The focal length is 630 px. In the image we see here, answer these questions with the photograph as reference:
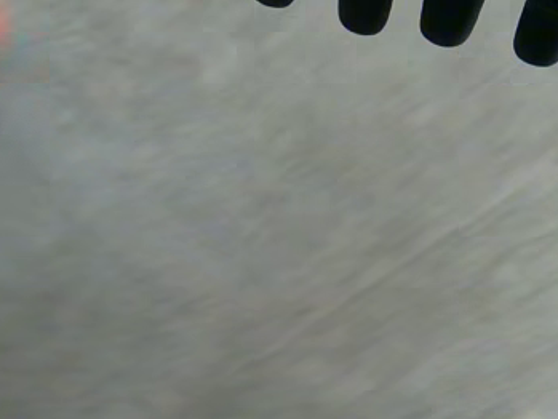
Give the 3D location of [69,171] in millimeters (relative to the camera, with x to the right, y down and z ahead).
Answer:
(-238, -42, 711)

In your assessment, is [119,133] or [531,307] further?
[531,307]

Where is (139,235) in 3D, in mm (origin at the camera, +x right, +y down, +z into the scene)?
(-171, 33, 768)

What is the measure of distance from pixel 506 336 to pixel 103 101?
66.7 cm

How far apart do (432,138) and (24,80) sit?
1.497ft

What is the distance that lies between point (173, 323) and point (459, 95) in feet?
1.519

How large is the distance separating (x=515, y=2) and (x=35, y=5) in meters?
0.485

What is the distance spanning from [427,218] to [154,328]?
15.40 inches

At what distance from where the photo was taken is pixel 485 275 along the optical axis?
0.878m

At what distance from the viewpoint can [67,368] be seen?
34.02 inches

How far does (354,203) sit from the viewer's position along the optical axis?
785 mm

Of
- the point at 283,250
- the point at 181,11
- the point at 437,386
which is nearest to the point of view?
the point at 181,11

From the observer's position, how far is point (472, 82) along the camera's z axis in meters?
0.721

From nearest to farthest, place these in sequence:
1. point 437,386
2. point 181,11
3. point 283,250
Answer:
1. point 181,11
2. point 283,250
3. point 437,386

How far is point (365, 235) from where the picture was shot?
81.3 cm

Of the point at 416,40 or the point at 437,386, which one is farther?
the point at 437,386

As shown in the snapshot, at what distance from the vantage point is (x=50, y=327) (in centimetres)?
82.2

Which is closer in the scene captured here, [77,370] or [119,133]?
[119,133]

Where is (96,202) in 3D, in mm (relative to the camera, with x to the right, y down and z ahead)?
(-214, -8, 735)

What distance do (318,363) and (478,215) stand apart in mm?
313

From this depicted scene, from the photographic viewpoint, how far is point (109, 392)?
0.898 m

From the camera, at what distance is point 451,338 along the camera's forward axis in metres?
0.934

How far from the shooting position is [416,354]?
94.2 cm
